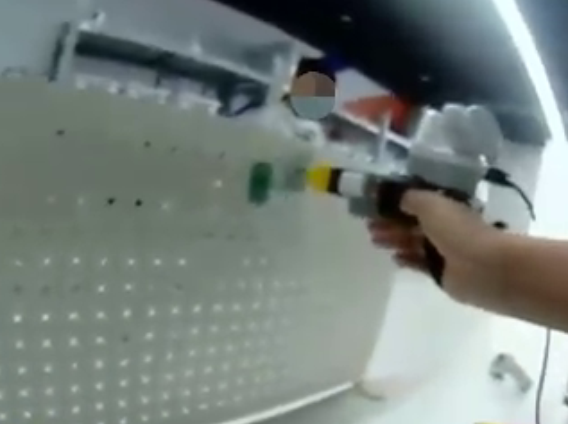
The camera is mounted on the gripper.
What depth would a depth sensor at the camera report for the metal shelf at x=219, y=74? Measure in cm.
262.6

